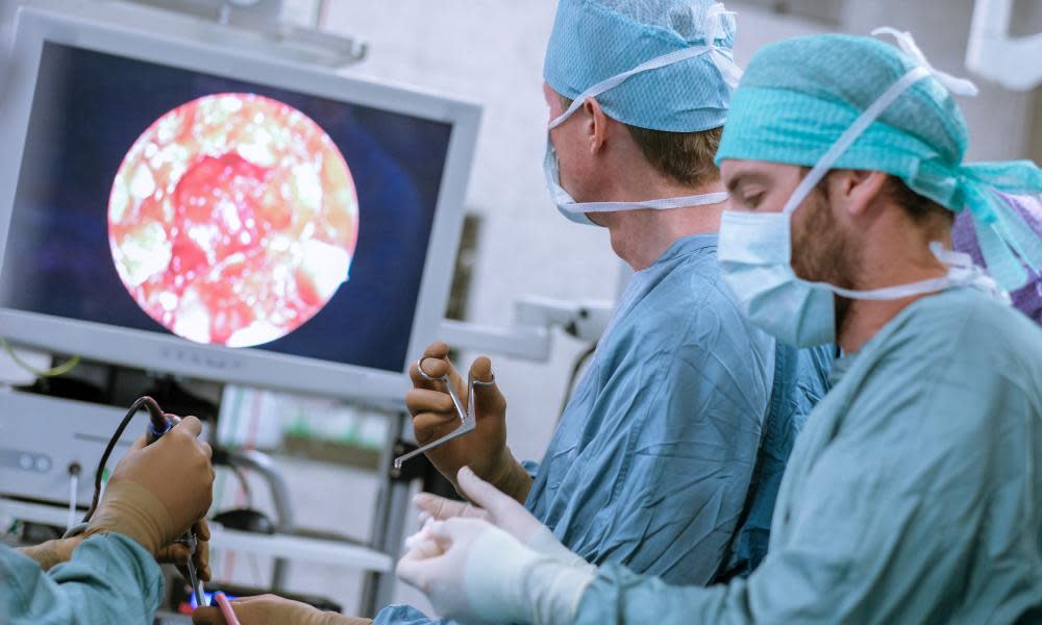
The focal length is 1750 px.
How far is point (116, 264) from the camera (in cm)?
197.9
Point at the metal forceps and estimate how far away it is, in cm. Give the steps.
Location: (461, 410)
Edges: (400, 468), (469, 375)
Size in the image = sqrt((469 - 400)^2 + (468 - 375)^2) = 116 px
Physical size ≈ 10.5 cm
Depth = focal length * physical size / size in the image = 1750 * 10.5 / 116 = 158.4 cm
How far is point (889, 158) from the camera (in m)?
1.304
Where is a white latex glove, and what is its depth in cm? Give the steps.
Location: (495, 515)
Edges: (420, 494), (585, 560)
Size in the image = sqrt((585 - 420)^2 + (560 - 494)^2) = 178 px
Physical size ≈ 14.1 cm
Depth = focal length * physical size / size in the image = 1750 * 14.1 / 178 = 138.6 cm
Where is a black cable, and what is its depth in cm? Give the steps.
Location: (116, 438)
Edges: (82, 521), (153, 399)
Size in the image = sqrt((153 - 82)^2 + (521 - 399)^2) = 141 px
Physical size ≈ 12.2 cm
Depth = focal length * physical size / size in the image = 1750 * 12.2 / 141 = 151.4 cm
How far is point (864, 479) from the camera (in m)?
1.215
